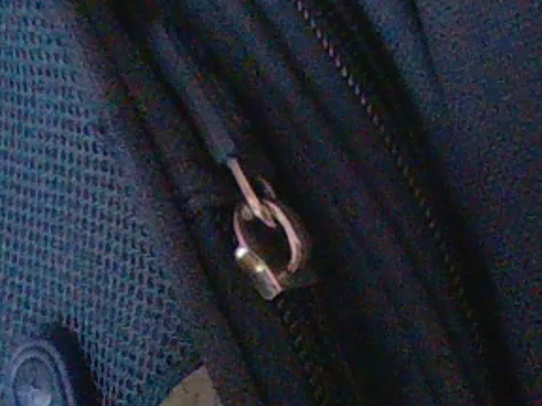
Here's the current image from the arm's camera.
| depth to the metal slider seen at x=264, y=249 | 91 mm |
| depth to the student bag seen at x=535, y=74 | 90 mm |
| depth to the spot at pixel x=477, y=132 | 93 mm |
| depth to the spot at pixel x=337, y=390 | 92 mm |
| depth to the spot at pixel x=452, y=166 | 96 mm |
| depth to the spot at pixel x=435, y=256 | 95 mm |
